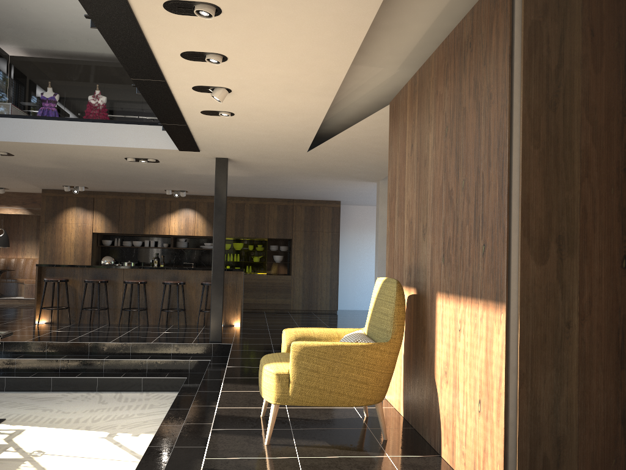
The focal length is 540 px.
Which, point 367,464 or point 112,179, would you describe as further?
point 112,179

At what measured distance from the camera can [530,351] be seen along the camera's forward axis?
260 centimetres

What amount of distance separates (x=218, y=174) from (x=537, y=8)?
585cm

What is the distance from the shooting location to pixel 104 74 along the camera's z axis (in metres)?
29.7

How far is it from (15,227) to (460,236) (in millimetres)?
14132

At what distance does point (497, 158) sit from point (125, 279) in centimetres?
824

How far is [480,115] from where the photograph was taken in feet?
9.72

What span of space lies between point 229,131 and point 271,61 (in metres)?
2.37

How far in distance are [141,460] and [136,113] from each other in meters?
27.6

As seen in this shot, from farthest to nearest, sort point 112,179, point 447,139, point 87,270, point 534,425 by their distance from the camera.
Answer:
point 112,179 → point 87,270 → point 447,139 → point 534,425

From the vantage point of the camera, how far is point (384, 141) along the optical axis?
6.60 meters

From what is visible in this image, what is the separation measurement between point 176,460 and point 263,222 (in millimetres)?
9379

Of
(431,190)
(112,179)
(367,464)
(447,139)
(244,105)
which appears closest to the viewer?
(367,464)

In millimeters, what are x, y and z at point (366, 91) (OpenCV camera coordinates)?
(565, -1591, 5721)

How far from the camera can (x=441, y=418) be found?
3.43 metres

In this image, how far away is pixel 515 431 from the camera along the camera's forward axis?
260 centimetres

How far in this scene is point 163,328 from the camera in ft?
30.1

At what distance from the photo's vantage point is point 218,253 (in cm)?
791

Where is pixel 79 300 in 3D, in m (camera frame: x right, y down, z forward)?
(-4.14, 1.03, 9.59)

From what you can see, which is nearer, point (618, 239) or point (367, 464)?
point (618, 239)

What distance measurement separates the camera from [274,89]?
15.5 ft

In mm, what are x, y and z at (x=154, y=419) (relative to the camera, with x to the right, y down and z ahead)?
(-1709, 1913, 5861)

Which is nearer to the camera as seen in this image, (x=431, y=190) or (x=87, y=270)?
(x=431, y=190)
